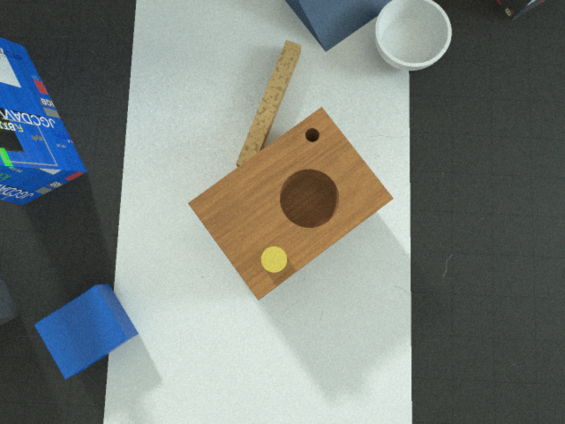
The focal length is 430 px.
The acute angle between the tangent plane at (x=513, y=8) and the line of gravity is 0 degrees.
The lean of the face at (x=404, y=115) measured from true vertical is 89 degrees.
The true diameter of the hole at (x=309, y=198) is 4 cm.
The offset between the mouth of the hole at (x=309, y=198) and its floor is 2 cm.
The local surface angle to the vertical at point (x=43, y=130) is 19 degrees.
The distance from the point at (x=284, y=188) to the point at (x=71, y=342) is 18 cm.
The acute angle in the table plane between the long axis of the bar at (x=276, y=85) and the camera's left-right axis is 69 degrees.
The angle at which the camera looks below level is 83 degrees.
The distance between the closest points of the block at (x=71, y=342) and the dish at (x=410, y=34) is 27 cm.
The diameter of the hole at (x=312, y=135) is 1 cm.
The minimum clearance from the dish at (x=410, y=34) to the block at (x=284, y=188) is 8 cm.
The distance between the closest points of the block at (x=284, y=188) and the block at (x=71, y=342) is 9 cm.
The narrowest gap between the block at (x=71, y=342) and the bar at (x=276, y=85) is 13 cm.
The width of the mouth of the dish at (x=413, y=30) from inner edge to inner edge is 5 cm.
